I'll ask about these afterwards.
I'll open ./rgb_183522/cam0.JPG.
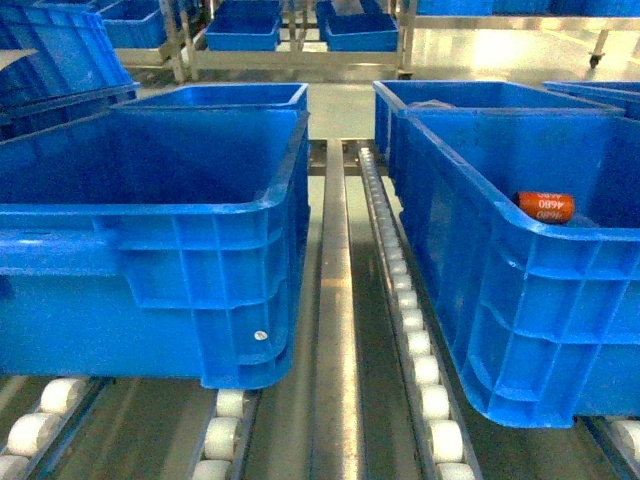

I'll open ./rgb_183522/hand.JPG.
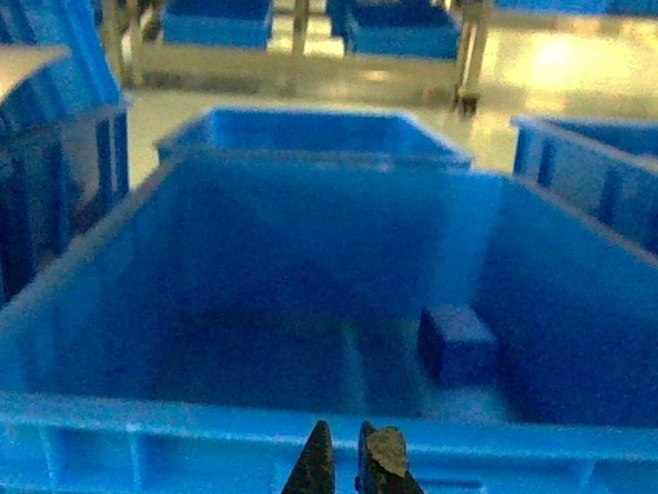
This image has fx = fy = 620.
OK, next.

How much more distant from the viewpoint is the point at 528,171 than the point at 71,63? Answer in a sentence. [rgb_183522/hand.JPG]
Depth difference is 0.177 meters.
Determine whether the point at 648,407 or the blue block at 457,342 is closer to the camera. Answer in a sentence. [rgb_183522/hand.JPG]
It's the point at 648,407.
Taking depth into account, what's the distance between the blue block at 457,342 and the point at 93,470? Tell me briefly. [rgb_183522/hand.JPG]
Somewhere around 0.359 meters.
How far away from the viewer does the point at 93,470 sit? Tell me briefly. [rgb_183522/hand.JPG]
0.177 meters, roughly.
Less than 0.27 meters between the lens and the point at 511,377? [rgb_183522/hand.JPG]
no
